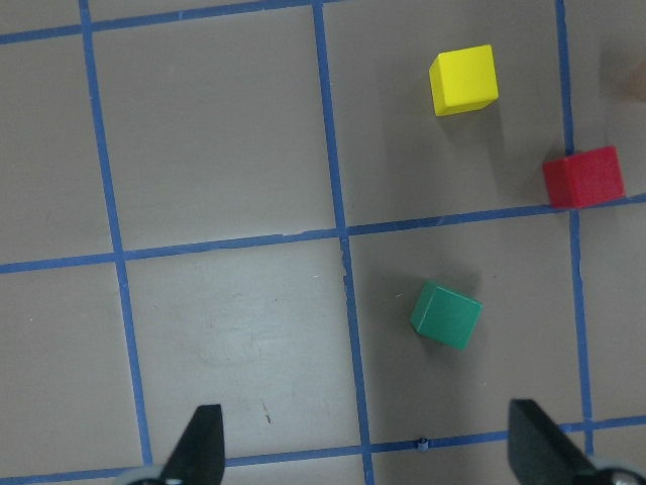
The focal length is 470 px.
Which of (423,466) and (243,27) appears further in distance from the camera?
(423,466)

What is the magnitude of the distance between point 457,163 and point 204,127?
26.4cm

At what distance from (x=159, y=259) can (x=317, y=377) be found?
0.209 metres

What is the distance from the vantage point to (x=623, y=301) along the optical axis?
19.33 inches

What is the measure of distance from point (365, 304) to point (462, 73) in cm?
24.4

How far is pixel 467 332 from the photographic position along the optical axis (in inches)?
17.52

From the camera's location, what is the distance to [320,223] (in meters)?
0.489

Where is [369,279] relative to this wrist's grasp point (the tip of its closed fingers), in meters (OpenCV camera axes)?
(0.034, -0.021, 0.332)

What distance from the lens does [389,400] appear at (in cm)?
50.2

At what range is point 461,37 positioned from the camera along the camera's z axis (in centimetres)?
47.3

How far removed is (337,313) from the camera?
0.496 metres

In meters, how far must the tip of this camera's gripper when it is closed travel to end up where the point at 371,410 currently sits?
0.366

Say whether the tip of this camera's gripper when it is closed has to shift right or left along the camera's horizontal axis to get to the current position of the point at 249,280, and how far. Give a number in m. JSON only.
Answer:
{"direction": "left", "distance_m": 0.093}

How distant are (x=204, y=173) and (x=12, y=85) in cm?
21.8

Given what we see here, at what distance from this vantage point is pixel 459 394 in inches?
19.71

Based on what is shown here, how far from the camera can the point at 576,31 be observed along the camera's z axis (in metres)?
0.471

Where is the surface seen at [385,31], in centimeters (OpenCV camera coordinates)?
(6.0, -21.5, 47.3)

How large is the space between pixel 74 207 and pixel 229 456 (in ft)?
1.029

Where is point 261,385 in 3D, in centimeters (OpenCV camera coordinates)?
(-6.8, 15.2, 50.3)

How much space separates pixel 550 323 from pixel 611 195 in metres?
0.145

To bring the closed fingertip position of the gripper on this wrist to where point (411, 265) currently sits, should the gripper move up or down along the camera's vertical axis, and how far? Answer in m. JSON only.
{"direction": "up", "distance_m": 0.036}

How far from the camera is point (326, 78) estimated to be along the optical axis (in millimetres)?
478

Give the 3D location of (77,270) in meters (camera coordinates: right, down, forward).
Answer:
(-0.264, 0.027, 0.496)
